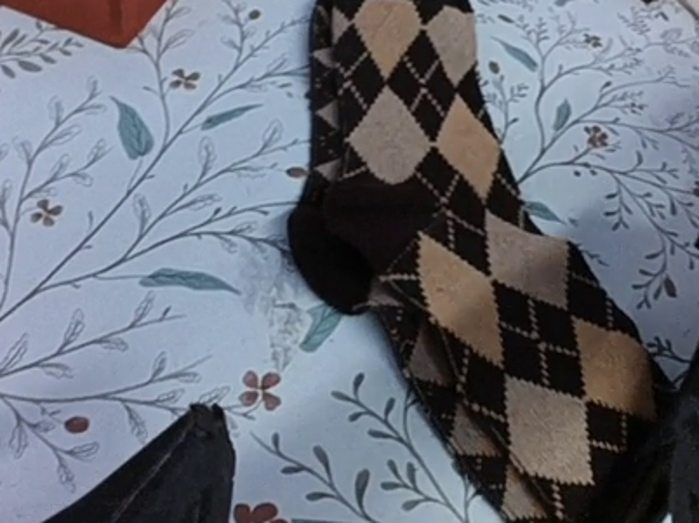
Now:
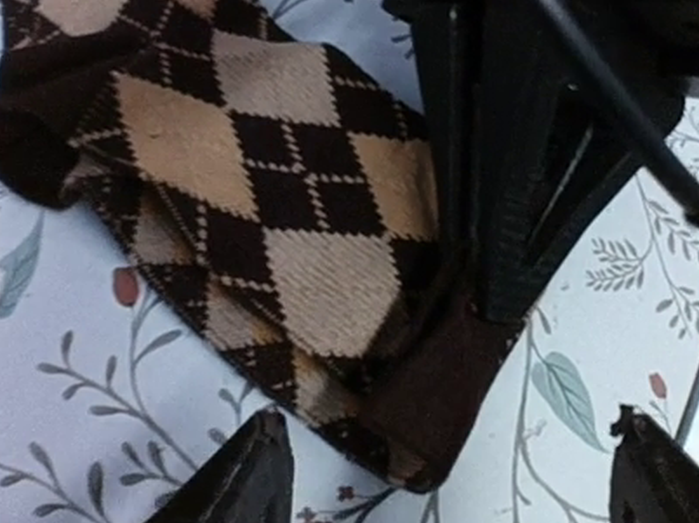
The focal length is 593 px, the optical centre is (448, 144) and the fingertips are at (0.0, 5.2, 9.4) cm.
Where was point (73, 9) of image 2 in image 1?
[378, 152]
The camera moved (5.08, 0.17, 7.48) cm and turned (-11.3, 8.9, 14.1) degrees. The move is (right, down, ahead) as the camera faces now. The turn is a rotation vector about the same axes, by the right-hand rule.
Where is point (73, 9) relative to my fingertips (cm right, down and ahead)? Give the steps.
Match in image 1: (378, 152)
Lens distortion: too large to triangulate
Estimated depth ≈ 16.5 cm
Right of the camera ≈ -12.3 cm
Down from the camera ≈ -4.4 cm
Offset = (right, down, depth) − fingertips = (-12.3, -4.4, 16.5) − (0.0, 5.2, 9.4) = (-12.3, -9.6, 7.1) cm
Is that point where the fingertips would close? no
